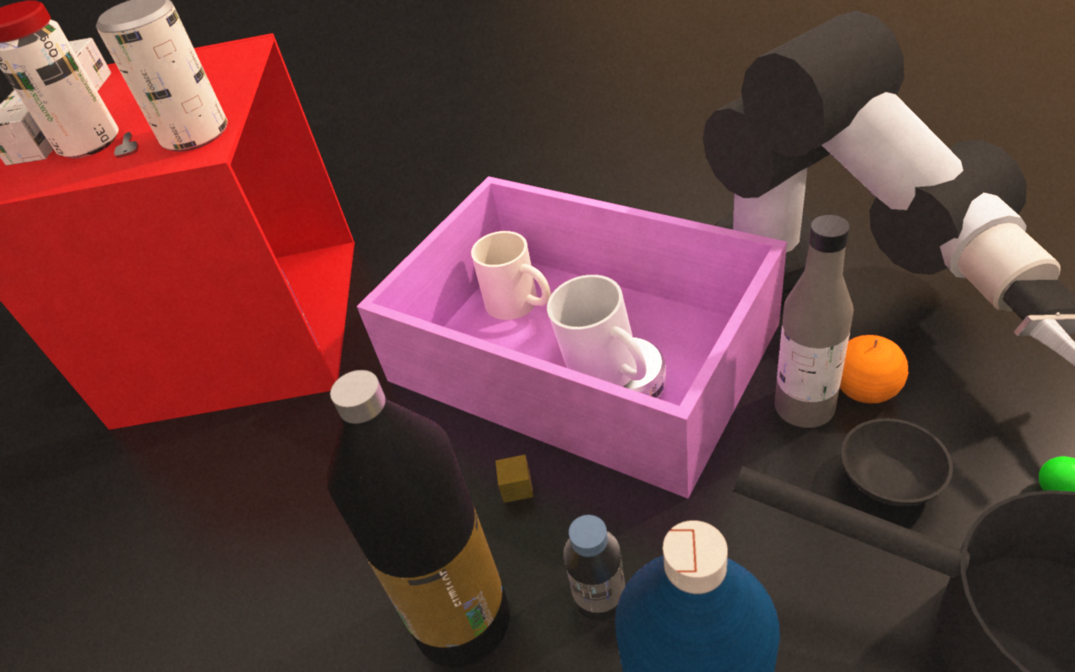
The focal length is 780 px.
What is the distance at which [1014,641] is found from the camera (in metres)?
0.612

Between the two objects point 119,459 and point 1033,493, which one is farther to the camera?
point 119,459

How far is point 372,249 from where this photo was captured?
1.116 meters

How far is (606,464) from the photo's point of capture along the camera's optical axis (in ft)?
2.585

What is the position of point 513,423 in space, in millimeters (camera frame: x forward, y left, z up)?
(832, 26, -94)

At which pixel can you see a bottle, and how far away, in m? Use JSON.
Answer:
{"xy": [416, 523], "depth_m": 0.517}

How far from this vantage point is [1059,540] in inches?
24.89

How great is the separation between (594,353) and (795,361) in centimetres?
19.0

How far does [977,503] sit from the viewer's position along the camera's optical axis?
703 millimetres

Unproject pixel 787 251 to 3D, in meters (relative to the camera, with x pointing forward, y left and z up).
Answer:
(0.929, -0.298, 0.101)

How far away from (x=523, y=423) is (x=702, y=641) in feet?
1.479

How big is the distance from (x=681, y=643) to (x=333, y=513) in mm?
498

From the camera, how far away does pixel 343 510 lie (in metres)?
0.514

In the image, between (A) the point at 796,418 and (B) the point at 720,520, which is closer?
(B) the point at 720,520

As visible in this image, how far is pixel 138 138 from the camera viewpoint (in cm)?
77.2

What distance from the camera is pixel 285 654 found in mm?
697

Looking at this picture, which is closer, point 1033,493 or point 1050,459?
point 1033,493

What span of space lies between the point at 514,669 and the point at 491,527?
0.142m
